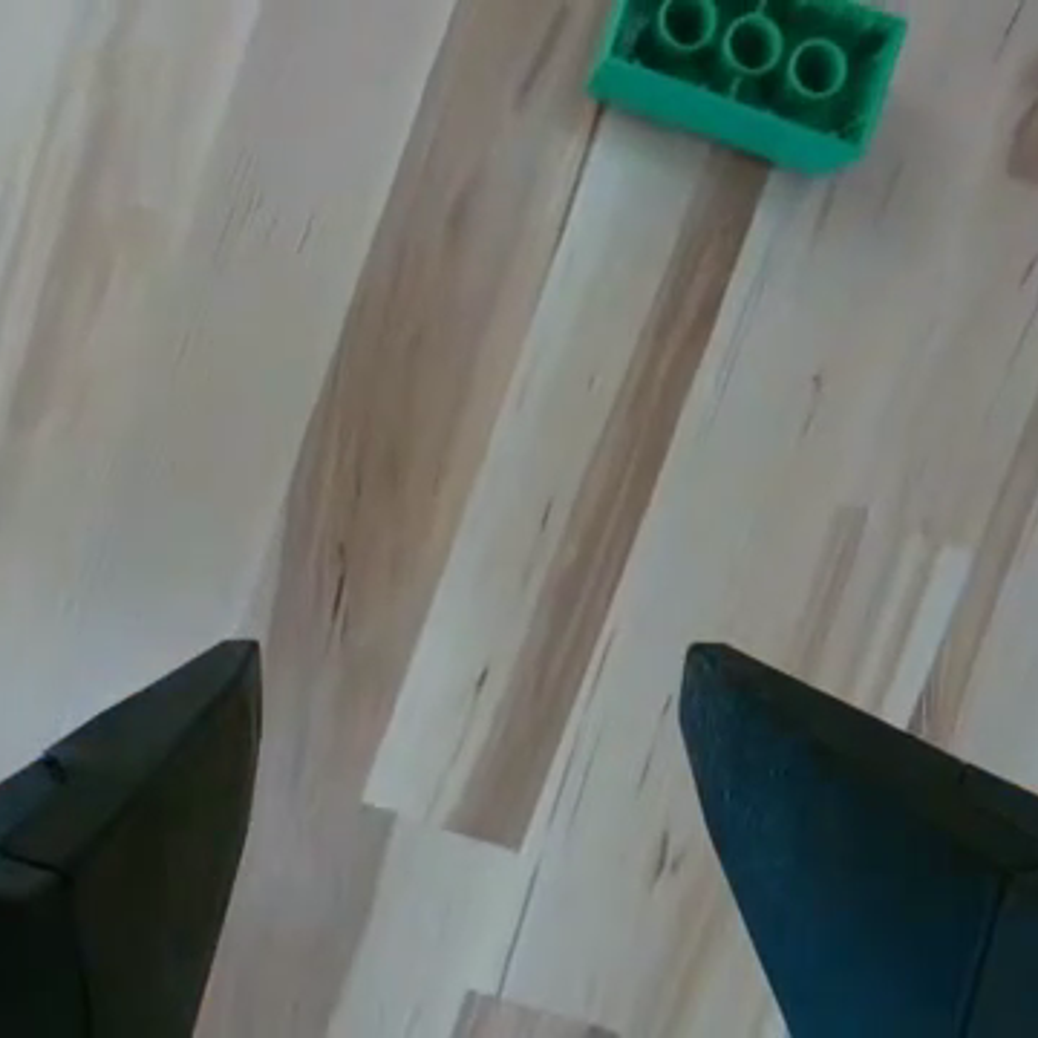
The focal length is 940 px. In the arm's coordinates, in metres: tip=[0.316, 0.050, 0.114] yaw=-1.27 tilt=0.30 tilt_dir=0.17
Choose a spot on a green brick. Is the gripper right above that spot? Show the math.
Green brick: at (759, 73)
Going straight down, the gripper lands at: (425, 579)
Gap right in the picture ≈ 0.075 m
Gap up in the picture ≈ 0.117 m
Picture right, in the arm's axes = (cos(yaw), sin(yaw)) = (cos(-1.27), sin(-1.27)) = (0.296, -0.955)
Picture up, in the arm's axes = (-sin(yaw), cos(yaw)) = (0.955, 0.296)
Move = gap right * picture right + gap up * picture up = 0.075 * (0.296, -0.955) + 0.117 * (0.955, 0.296) = (0.134, -0.037) m
New position = tip + move = (0.316, 0.050) + (0.134, -0.037) = (0.450, 0.013) m
Length of the move = sqrt(0.134^2 + (-0.037)^2) = 0.139 m
Lined up (within 0.02 m)? 0.139 >= 0.02, so no
